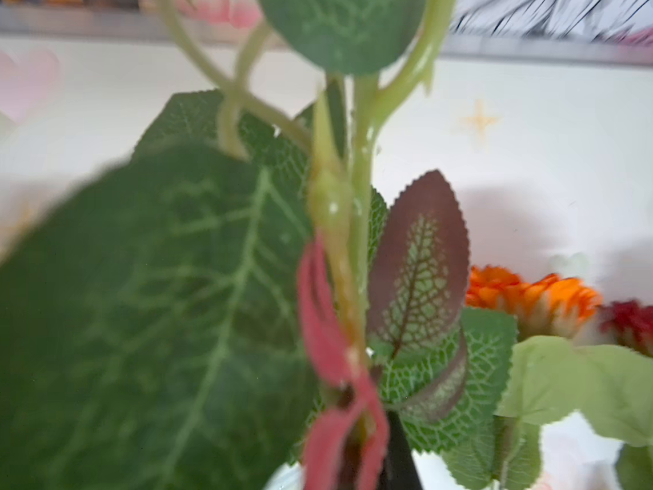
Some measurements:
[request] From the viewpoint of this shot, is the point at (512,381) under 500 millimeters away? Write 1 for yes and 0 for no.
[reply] 1
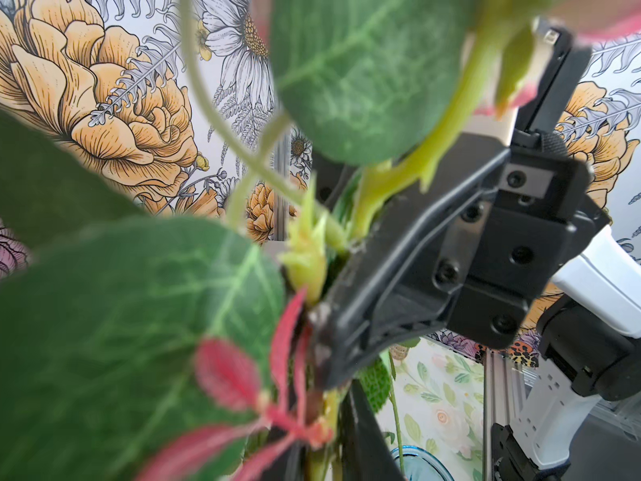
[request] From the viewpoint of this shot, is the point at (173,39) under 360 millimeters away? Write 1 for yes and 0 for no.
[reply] 0
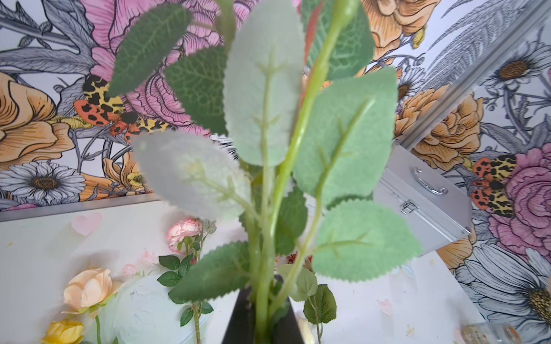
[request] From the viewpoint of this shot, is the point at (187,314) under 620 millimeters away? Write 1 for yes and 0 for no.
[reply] 1
